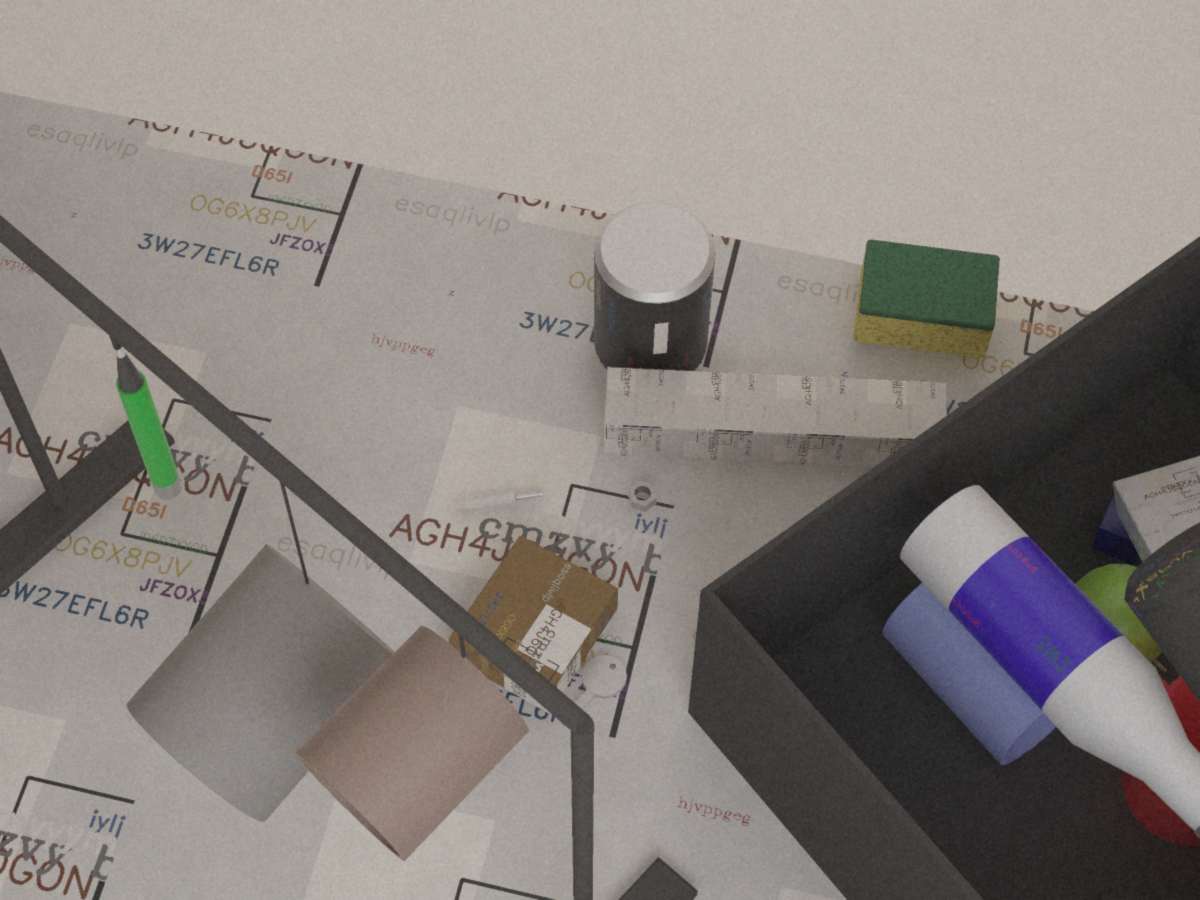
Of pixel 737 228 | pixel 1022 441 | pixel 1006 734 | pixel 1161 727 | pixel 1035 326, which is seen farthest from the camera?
pixel 737 228

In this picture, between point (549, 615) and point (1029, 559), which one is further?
point (549, 615)

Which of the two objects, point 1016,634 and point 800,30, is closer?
point 1016,634

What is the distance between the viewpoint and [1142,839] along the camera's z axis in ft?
4.21

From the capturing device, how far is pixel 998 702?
1261 millimetres

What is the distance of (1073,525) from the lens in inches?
54.36

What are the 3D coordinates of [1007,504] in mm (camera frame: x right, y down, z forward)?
(255, 34, 1388)

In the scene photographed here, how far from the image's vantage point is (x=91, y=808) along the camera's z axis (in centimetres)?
129.1

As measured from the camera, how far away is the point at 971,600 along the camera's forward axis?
1.20m

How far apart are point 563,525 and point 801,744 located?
266 mm

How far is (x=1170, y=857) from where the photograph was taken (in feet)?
4.19

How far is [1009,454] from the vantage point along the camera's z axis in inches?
52.93

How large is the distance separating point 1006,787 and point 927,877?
0.603ft

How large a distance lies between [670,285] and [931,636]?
261 millimetres

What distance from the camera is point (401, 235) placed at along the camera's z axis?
1.49 m

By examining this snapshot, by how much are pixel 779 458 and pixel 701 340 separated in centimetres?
9.0

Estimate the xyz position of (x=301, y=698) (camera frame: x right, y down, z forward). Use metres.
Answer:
(-0.144, 0.120, 1.068)
